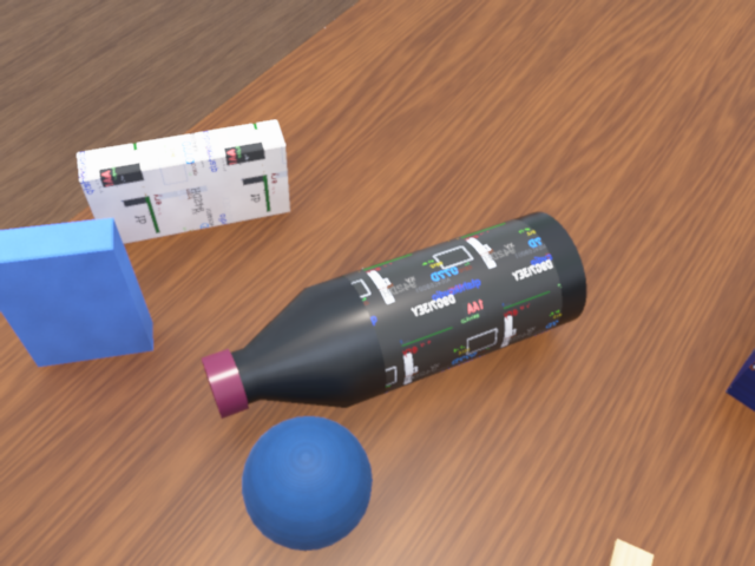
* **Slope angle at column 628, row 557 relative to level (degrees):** 0 deg
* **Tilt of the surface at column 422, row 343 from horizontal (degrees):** 55 deg
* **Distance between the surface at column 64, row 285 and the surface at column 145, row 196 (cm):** 8.8 cm
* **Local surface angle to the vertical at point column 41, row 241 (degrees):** 90 deg
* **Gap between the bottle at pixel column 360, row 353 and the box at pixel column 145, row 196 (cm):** 8.3 cm
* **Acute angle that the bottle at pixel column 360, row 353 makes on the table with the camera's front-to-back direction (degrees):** 62 deg
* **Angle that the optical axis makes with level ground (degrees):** 54 deg
